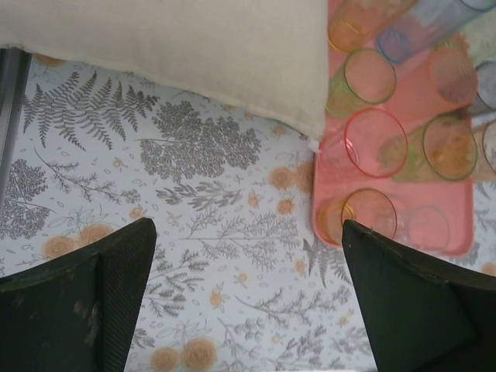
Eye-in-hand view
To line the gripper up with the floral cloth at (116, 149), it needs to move 161 mm to the left.
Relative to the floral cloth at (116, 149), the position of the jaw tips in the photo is lower.
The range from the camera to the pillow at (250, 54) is 300 mm.
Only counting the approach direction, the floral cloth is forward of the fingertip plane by 190 mm.
